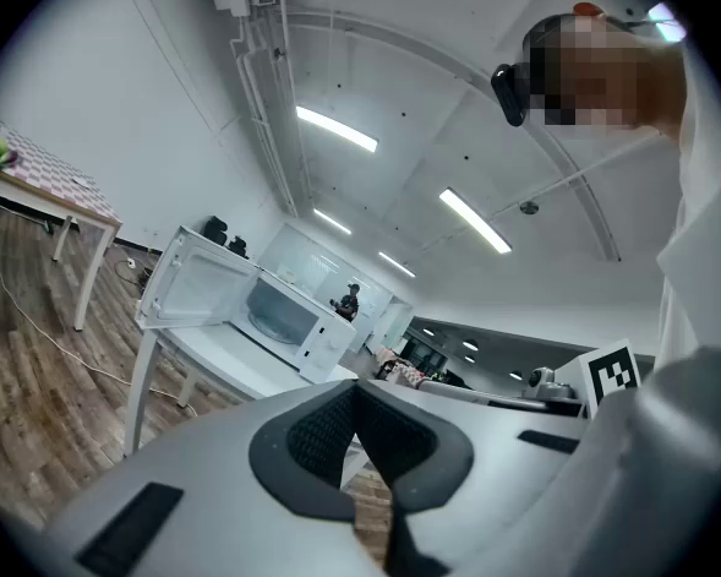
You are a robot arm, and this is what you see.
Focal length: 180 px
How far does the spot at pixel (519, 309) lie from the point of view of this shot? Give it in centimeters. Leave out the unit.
287.2

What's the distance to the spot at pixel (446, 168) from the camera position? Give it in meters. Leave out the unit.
2.569

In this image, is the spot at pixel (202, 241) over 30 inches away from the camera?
No.

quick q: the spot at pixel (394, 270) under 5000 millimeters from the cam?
No.

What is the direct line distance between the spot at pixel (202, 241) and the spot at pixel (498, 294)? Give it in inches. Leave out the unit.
179.2

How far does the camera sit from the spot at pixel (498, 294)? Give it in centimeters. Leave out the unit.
344.5

